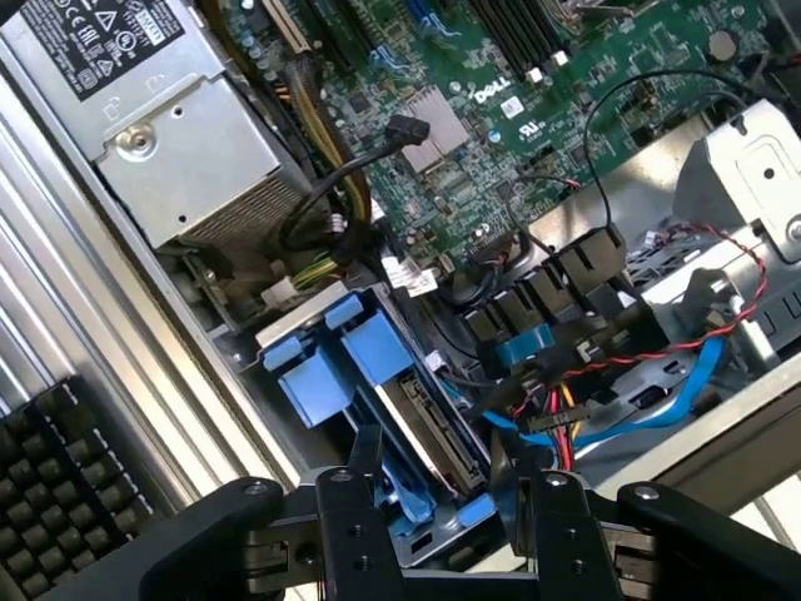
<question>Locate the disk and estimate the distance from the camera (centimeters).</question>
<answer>column 431, row 432, 22 cm</answer>
